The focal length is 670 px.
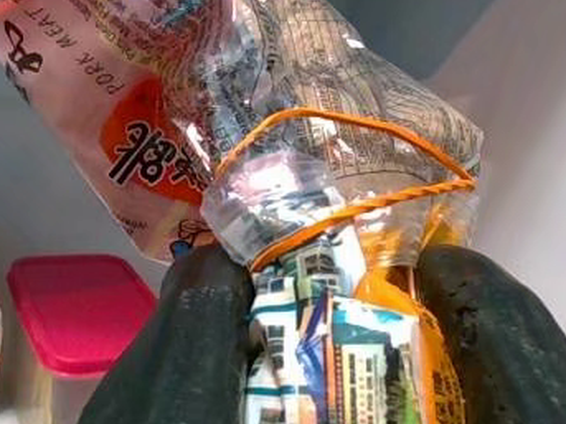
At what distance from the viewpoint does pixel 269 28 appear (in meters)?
0.10

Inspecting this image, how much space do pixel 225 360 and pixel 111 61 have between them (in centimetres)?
5.7

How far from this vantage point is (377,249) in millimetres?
81

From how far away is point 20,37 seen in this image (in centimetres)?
10.6

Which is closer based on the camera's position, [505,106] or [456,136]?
[456,136]

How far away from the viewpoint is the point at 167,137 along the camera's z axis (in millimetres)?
107

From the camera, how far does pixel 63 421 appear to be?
0.27 metres

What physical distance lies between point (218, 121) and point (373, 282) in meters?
0.03

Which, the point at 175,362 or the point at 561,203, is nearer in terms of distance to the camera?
the point at 175,362

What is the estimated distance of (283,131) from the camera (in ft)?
0.30

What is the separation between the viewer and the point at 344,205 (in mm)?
82

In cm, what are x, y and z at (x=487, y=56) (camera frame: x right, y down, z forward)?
(8.9, -6.8, 29.2)

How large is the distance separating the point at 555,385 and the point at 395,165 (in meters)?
0.04

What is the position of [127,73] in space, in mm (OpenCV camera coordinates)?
(-24, -22, 104)

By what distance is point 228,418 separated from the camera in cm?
6.1

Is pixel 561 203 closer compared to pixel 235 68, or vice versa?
pixel 235 68

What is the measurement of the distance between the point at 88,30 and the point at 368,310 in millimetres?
63

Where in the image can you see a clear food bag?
(231, 93)
